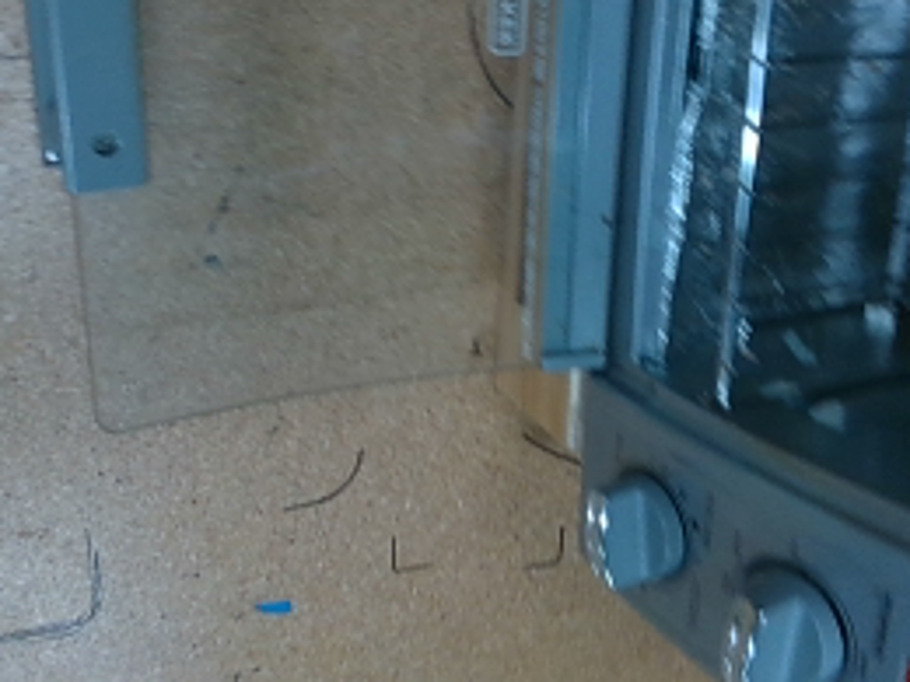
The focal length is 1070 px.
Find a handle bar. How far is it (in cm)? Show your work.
Position in the image: (78, 1)
Edges: (25, 20), (133, 10)
Span in pixels = √((133 − 25)² + (20 − 10)²) = 108 px
Real span ≈ 3.1 cm
Distance = focal length × real span / span in pixels = 1070 × 3.1 / 108 = 30.7 cm
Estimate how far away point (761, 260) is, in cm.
37.7
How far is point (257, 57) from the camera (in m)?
0.376
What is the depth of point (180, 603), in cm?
43.4
